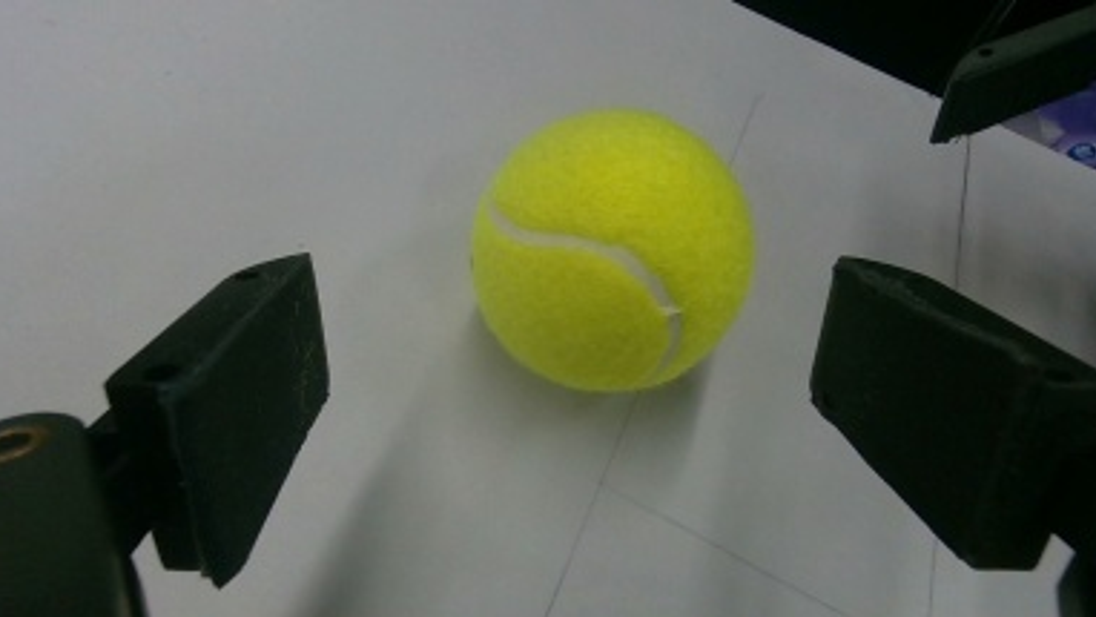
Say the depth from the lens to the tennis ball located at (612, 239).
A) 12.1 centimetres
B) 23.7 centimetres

A

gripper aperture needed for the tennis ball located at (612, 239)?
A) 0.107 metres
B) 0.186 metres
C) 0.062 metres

C

